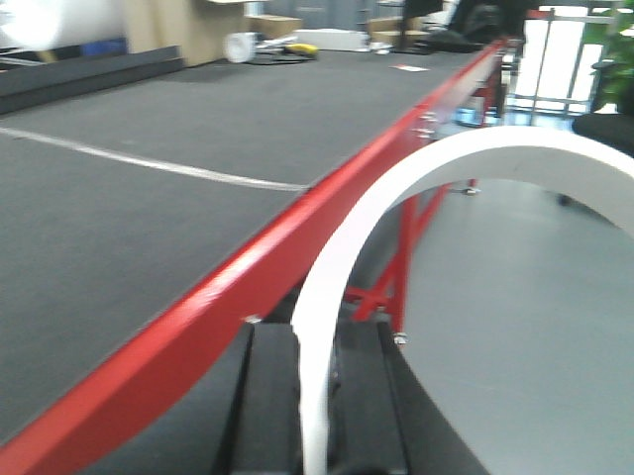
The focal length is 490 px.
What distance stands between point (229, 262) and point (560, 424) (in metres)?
1.809

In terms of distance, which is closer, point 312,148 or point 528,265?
point 312,148

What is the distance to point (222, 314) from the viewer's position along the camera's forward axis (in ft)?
1.599

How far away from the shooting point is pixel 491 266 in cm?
277.9

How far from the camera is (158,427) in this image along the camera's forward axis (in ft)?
0.255

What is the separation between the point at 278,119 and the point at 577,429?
164.5 cm

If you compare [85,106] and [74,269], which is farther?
[85,106]

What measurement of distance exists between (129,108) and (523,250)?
2531 mm

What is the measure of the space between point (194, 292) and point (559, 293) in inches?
96.89

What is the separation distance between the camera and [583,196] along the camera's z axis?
16.5 centimetres

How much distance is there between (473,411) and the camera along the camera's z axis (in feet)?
6.246

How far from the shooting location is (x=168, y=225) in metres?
0.632

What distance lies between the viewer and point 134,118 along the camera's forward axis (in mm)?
1038

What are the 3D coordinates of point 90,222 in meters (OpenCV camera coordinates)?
(-0.284, 0.013, 0.649)

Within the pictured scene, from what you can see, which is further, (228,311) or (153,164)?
(153,164)

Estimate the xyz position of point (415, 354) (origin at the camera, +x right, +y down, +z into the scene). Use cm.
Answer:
(48.4, 63.3, 218.3)

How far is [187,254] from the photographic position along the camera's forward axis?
55.7cm
